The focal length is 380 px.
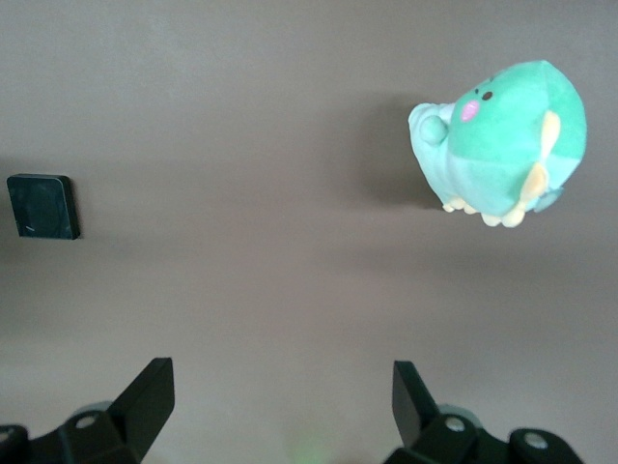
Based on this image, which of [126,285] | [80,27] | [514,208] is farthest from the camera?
[126,285]

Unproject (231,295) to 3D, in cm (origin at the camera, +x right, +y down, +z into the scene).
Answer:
(-11.4, 8.8, 53.2)

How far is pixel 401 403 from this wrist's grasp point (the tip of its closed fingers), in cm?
5.2

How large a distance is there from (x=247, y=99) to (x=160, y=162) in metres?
0.137

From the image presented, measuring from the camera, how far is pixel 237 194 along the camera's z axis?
1.585 ft

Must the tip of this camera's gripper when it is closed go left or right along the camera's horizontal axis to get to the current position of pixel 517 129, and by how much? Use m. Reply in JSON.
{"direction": "right", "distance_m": 0.169}

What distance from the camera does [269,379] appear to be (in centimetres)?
57.9

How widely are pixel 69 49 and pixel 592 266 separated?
0.720 metres

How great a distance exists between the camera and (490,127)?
0.295m

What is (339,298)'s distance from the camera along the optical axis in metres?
0.530

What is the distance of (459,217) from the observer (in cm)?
48.8

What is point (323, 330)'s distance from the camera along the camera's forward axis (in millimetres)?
548

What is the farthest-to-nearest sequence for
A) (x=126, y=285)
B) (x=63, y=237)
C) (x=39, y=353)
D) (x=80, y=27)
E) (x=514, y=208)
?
1. (x=39, y=353)
2. (x=126, y=285)
3. (x=63, y=237)
4. (x=80, y=27)
5. (x=514, y=208)

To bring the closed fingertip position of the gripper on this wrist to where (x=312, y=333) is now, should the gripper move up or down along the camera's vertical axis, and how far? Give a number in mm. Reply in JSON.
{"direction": "down", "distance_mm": 88}

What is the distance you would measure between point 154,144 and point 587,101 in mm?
526

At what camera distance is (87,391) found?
0.593m

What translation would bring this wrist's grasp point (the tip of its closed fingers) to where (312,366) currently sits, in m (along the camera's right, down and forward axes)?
(0.012, 0.144, 0.407)

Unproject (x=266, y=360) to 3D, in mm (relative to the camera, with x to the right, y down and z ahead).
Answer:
(-68, 192, 567)

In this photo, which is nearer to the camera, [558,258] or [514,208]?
[514,208]

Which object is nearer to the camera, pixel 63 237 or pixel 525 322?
pixel 63 237

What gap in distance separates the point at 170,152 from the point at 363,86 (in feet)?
0.820

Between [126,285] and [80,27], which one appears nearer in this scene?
[80,27]

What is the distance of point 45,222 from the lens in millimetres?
483

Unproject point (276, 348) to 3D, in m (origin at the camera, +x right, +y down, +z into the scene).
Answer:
(-0.052, 0.172, 0.560)

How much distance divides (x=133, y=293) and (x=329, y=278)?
0.923 feet

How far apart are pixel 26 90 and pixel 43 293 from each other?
0.910ft

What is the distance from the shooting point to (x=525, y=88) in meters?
0.285
